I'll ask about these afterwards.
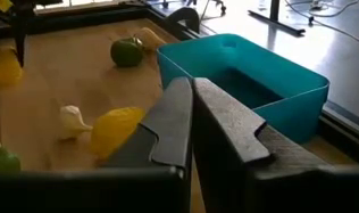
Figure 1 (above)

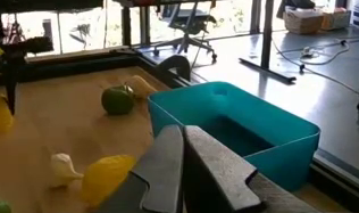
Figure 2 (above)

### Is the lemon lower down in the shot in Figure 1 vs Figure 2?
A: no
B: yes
A: no

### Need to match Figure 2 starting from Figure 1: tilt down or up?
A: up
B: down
A: up

